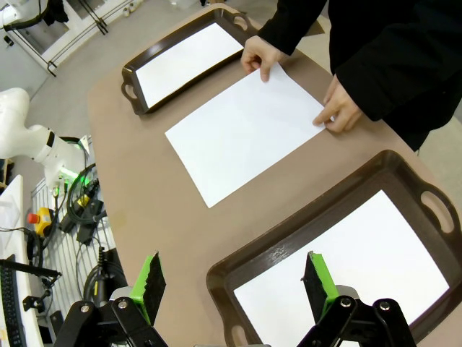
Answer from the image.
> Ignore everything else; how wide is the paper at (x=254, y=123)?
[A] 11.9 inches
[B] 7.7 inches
[A] 11.9 inches
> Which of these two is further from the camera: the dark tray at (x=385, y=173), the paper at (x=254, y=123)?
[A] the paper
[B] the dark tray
[A] the paper
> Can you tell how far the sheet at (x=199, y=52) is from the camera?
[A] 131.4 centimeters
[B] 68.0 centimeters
[B] 68.0 centimeters
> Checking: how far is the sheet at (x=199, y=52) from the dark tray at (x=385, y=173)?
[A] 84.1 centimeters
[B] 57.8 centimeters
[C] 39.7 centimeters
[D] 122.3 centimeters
[B] 57.8 centimeters
